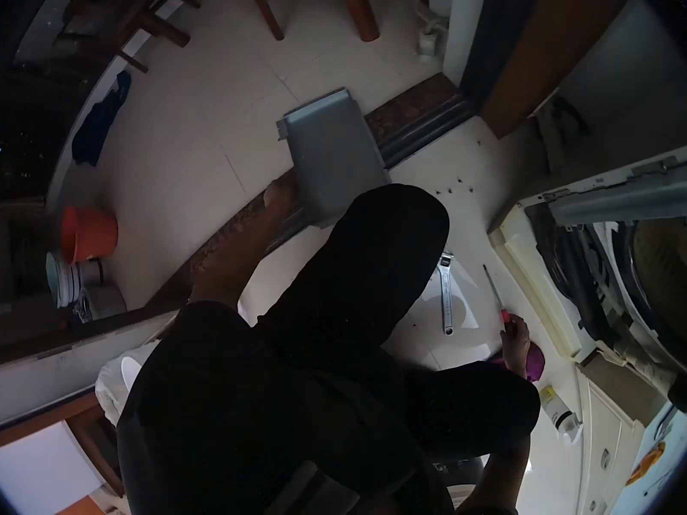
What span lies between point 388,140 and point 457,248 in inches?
12.70

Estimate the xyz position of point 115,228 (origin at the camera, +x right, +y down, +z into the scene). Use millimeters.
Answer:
(-1131, -146, 945)

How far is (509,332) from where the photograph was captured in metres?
0.536

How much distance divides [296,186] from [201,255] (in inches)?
15.13

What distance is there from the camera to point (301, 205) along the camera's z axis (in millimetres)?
688

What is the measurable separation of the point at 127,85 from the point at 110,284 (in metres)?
1.105

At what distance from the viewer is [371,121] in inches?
25.32

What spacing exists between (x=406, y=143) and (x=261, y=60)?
60.3cm

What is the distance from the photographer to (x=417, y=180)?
2.033ft

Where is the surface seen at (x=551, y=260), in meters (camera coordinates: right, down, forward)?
(0.485, 0.008, 0.474)

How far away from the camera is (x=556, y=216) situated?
0.371 meters

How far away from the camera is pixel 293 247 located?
26.82 inches

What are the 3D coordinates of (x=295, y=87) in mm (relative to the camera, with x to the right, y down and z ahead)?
(-143, -524, 682)

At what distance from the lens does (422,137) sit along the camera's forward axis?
23.94 inches

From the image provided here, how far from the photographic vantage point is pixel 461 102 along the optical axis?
57.4 centimetres

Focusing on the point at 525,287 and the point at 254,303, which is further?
the point at 254,303

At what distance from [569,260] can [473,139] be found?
38.1 centimetres

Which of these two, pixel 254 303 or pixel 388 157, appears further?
pixel 254 303

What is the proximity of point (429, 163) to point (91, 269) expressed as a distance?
4.697 ft

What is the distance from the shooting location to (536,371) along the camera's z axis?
1.835 ft
